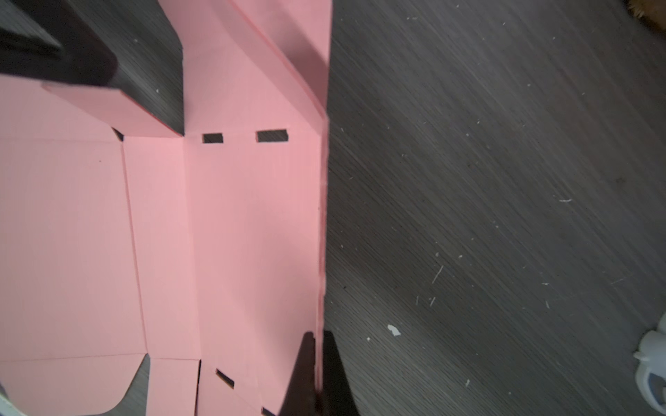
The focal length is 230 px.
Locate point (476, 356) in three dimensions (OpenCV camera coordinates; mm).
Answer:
(137, 119, 201)

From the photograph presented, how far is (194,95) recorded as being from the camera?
0.135 meters

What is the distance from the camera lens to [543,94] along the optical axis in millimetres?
204

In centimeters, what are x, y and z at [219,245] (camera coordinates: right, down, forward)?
(-5.8, 2.0, 13.9)

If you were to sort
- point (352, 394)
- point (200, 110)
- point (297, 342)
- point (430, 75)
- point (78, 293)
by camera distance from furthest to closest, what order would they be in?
1. point (430, 75)
2. point (78, 293)
3. point (200, 110)
4. point (297, 342)
5. point (352, 394)

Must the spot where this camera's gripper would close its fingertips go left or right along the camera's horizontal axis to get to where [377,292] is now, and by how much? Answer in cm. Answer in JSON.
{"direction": "right", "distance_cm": 5.0}

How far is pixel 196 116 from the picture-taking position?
0.137 m

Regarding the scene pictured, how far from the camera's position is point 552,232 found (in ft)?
0.681

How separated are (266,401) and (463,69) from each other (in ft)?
0.887

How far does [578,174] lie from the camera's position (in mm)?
209

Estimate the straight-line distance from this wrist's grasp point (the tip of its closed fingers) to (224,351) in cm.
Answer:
8.7

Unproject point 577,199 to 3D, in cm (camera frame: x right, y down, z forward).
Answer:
(23.4, -0.9, 21.0)

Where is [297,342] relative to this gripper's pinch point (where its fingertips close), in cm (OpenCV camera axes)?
(-0.9, 1.0, 1.9)

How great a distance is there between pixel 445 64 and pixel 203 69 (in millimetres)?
186

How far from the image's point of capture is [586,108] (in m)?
0.209

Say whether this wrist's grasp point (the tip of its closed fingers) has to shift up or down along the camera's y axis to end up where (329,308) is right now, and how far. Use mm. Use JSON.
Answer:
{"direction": "down", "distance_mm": 23}

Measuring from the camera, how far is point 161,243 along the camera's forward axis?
159 mm

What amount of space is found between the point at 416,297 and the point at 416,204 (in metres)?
0.073

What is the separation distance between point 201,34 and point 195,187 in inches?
3.08

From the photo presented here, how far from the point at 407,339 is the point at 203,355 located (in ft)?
0.519

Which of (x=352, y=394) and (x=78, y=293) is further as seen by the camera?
(x=78, y=293)

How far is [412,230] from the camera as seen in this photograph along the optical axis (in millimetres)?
193

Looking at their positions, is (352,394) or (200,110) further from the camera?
(200,110)

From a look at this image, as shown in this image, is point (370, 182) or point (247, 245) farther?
point (370, 182)

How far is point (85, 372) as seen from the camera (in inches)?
6.37

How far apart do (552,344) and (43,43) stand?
384 millimetres

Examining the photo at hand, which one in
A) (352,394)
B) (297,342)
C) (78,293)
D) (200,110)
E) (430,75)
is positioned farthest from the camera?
(430,75)
